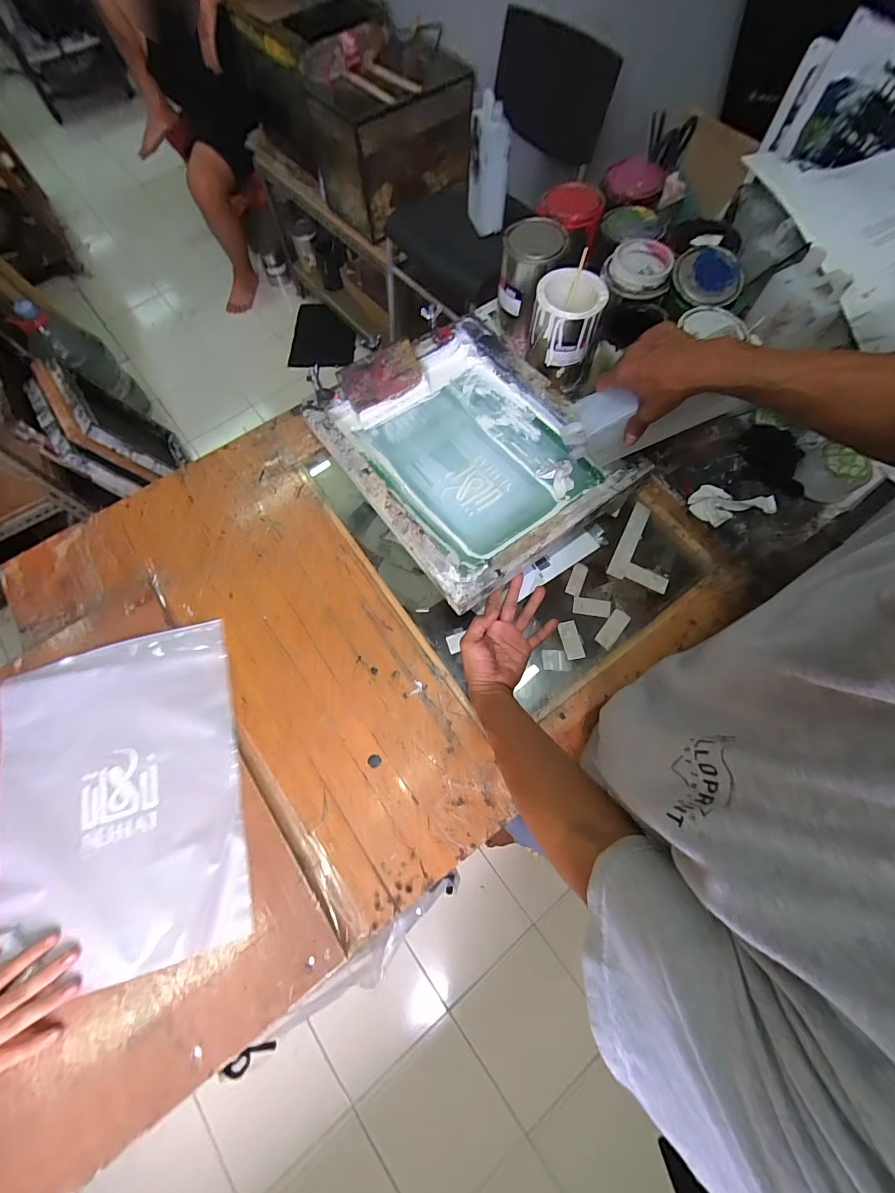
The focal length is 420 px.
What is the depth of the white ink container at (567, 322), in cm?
72.0
